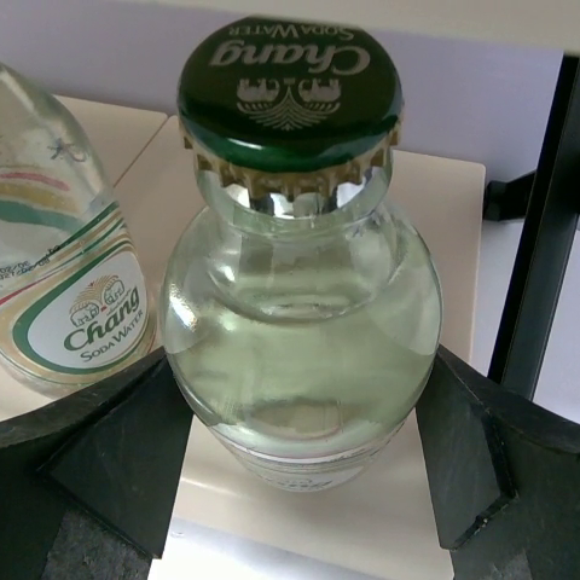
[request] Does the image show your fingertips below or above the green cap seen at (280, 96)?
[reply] Below.
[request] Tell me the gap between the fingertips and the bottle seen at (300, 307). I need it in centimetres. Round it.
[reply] 7
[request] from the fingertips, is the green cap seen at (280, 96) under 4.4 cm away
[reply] No.
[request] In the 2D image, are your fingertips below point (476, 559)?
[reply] No.
